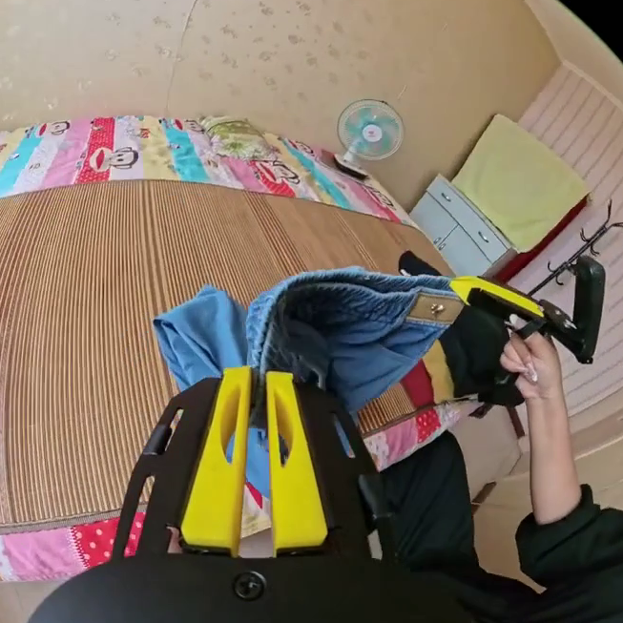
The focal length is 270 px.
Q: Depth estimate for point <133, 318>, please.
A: 16.5 inches
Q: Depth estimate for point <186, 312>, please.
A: 16.5 inches
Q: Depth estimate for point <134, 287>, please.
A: 18.2 inches
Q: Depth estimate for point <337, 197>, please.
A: 48.4 inches
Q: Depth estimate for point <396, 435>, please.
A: 21.1 inches
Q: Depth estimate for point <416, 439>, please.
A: 22.5 inches
